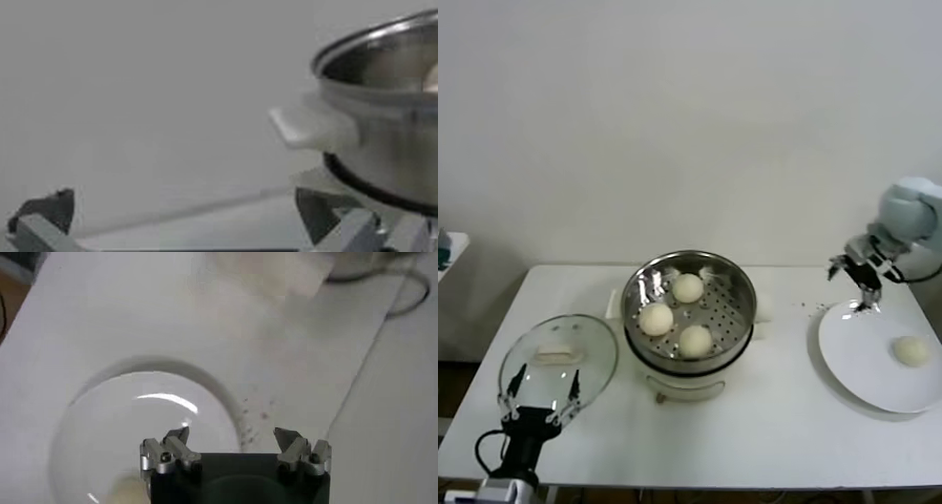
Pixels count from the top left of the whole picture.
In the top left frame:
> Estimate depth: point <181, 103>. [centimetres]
Estimated at 71.3 centimetres.
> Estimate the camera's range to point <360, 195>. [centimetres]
I'd say 37.7 centimetres.
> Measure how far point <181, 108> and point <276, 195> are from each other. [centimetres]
Around 16.9 centimetres, point to point.
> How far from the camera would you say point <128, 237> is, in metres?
It's roughly 0.716 metres from the lens.
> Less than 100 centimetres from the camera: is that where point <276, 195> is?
yes
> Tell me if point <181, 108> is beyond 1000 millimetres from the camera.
no
